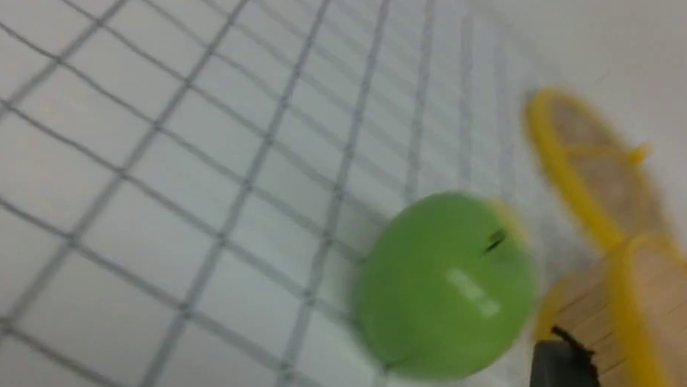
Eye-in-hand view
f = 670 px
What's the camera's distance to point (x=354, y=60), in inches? 18.1in
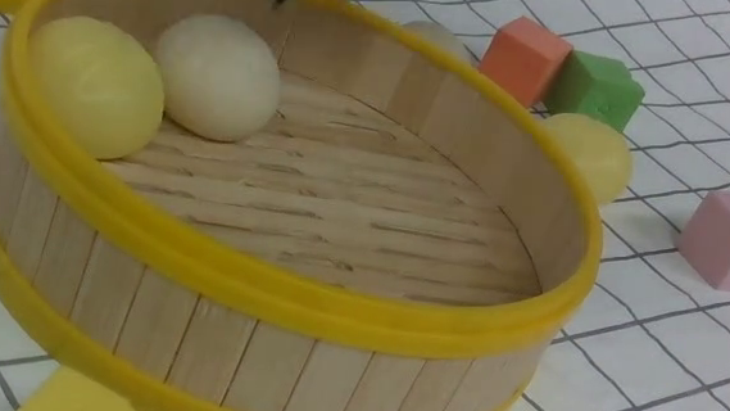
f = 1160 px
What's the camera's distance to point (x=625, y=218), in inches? 23.2in
